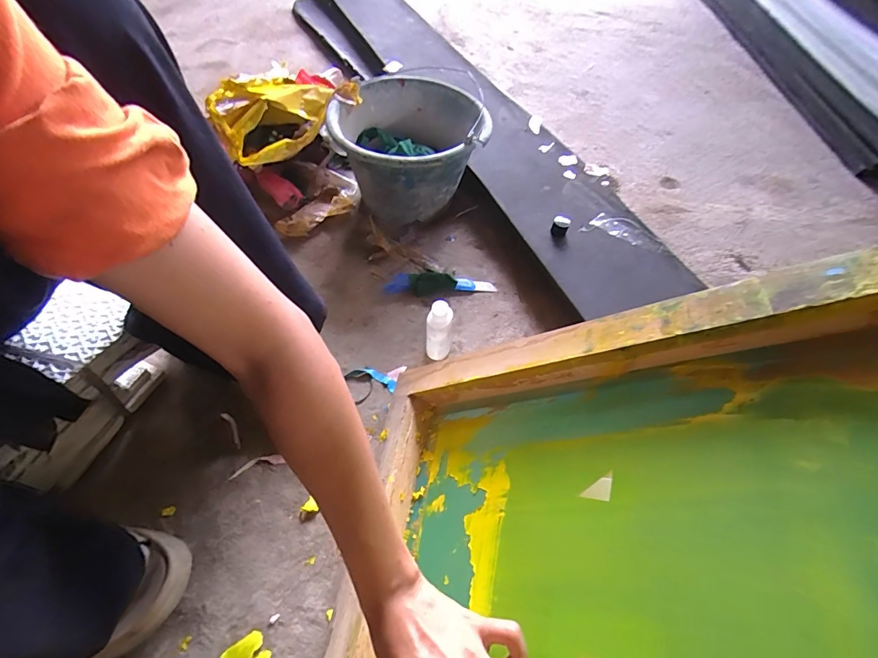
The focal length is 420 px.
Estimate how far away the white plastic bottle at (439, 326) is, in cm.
54.3
